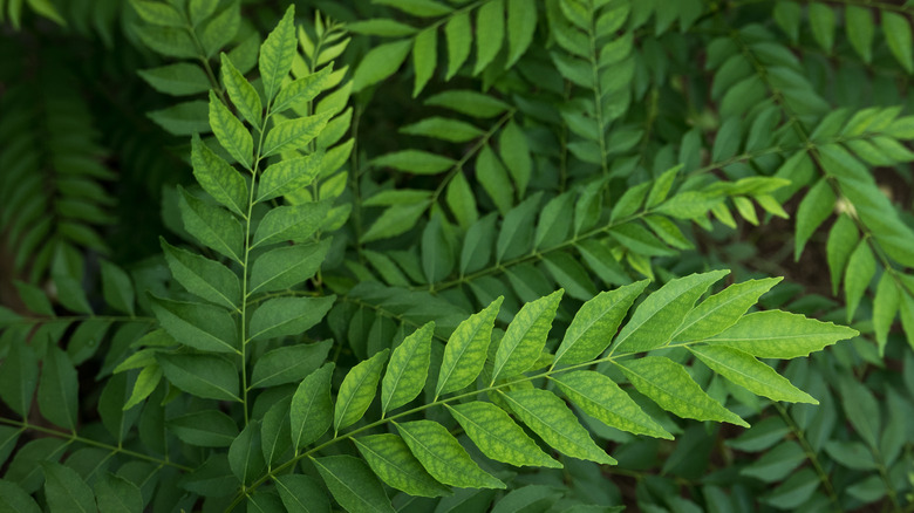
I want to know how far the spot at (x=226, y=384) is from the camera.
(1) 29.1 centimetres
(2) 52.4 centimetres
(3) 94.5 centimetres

1

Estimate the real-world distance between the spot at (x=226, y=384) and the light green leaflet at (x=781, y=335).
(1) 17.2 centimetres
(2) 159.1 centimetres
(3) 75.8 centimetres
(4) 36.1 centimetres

1

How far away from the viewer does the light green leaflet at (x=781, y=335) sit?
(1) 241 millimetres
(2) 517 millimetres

1

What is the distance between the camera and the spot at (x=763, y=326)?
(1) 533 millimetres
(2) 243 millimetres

2

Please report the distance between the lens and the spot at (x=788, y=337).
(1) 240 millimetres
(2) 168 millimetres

1

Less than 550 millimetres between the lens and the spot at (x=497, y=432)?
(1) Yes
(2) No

1

